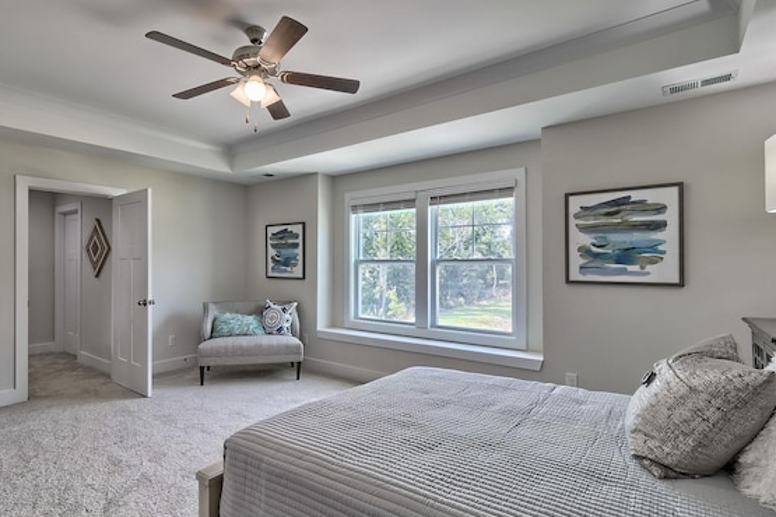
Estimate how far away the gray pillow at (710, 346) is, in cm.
151.1
